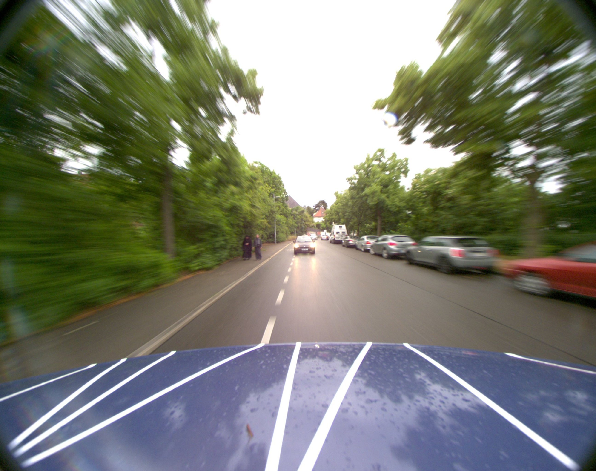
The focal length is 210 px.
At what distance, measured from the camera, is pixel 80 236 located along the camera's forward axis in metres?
3.86

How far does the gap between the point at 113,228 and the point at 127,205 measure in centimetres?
515

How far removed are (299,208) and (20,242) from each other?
6045 cm

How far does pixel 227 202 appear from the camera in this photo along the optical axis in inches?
436

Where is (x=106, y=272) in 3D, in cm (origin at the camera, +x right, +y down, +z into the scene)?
(-380, 68, 412)

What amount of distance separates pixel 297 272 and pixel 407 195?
14589 millimetres

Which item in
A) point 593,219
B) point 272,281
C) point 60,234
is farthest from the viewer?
point 593,219

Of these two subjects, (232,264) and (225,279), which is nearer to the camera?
(225,279)

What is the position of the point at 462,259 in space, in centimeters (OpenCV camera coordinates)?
(549, 73, 702)

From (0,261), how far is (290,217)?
188 feet

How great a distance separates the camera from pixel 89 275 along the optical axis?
423cm

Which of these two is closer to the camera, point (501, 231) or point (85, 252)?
point (85, 252)

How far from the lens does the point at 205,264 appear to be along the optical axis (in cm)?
856

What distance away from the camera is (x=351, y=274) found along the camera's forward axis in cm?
828

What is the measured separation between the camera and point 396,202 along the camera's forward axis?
18.6 metres

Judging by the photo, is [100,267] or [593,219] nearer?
[100,267]

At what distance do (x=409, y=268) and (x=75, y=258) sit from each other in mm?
11067

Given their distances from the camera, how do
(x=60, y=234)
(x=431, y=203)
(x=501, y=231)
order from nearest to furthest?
(x=60, y=234) < (x=501, y=231) < (x=431, y=203)

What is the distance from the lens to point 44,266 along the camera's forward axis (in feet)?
11.1

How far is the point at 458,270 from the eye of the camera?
7216mm

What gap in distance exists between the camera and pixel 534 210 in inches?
275

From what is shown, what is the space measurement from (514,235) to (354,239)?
12829 mm

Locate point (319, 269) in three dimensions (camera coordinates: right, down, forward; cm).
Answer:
(95, 147, 988)
